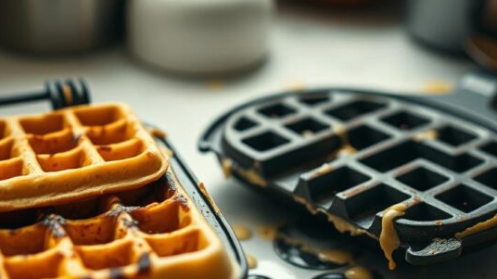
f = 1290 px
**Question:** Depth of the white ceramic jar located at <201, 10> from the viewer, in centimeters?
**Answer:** 105.1 cm.

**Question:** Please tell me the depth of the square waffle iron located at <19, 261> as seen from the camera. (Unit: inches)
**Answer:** 27.8 in.

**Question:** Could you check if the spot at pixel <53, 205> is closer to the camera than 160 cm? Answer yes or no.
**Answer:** Yes.

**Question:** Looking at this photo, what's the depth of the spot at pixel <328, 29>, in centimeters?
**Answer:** 121.6 cm.

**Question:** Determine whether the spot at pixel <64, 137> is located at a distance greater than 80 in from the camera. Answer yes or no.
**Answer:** No.

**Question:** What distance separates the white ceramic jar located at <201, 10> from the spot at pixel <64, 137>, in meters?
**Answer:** 0.253 m.

